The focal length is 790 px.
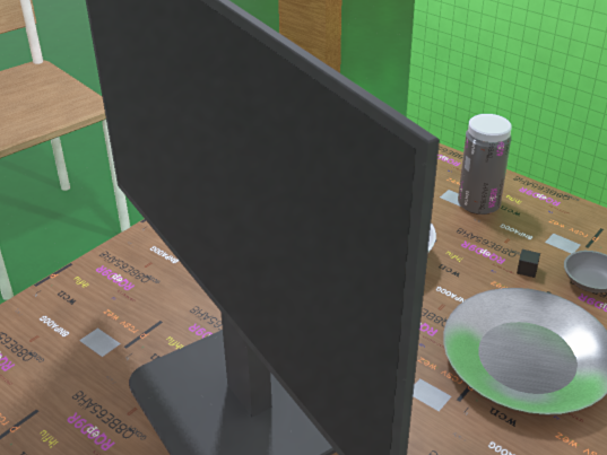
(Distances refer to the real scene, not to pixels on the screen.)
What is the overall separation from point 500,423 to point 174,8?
550 millimetres

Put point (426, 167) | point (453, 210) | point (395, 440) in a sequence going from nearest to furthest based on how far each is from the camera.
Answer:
point (426, 167)
point (395, 440)
point (453, 210)

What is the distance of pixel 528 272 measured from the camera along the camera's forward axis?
1.050 metres

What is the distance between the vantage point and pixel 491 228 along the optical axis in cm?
114.0

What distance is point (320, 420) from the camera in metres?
0.670

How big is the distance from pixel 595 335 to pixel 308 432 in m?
0.368

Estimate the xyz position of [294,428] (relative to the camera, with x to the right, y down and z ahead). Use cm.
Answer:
(-0.9, 21.2, 85.0)

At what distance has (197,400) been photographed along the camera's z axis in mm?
884

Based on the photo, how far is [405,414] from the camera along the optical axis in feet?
1.776

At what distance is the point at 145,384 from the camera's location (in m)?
0.903

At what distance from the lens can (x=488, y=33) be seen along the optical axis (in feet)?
4.798

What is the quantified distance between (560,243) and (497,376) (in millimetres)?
287

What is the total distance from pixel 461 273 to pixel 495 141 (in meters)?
0.191

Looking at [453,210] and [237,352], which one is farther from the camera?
[453,210]

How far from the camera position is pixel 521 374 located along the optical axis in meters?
0.912

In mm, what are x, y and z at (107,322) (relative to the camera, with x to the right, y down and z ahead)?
(-239, 116, 998)
